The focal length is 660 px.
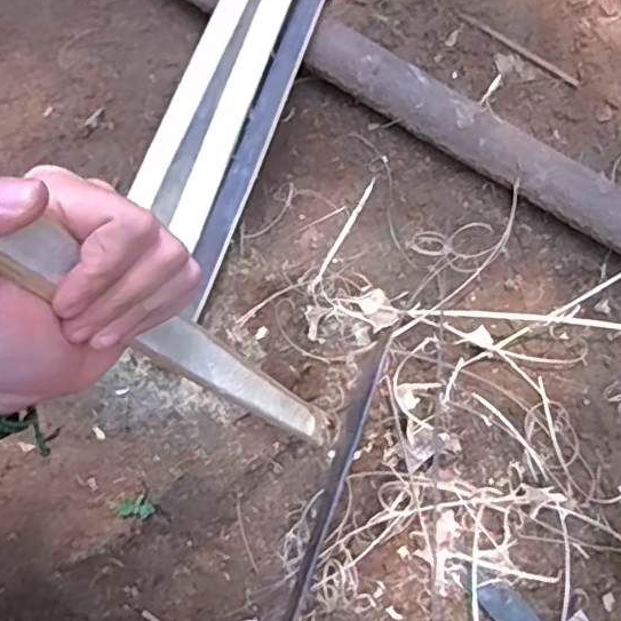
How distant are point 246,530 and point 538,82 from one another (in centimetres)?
55.0

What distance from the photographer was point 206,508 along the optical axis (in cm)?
59.5

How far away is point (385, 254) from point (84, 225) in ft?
1.446

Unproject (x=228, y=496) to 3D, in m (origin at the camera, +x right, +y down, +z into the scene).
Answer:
(-0.072, 0.165, 0.595)

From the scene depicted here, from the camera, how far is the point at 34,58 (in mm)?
733

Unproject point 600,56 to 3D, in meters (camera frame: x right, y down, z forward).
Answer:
(0.325, -0.284, 0.710)

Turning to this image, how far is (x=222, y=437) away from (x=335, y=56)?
1.286 ft

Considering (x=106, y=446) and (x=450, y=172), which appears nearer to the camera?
(x=106, y=446)

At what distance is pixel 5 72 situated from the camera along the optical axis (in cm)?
73.4

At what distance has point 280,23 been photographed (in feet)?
2.144

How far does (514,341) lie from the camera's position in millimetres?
631

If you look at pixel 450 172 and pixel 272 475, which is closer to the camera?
pixel 272 475

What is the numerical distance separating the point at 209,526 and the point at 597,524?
0.355 meters

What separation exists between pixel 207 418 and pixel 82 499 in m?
0.128

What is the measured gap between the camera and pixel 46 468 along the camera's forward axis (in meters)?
0.614

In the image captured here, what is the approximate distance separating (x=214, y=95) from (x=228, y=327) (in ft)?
0.742

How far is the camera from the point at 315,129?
27.70 inches

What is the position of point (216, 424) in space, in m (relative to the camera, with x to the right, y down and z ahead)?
(-0.085, 0.105, 0.617)

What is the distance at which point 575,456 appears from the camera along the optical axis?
0.615m

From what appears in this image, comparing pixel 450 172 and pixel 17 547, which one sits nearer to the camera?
pixel 17 547

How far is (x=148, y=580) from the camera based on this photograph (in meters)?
0.590
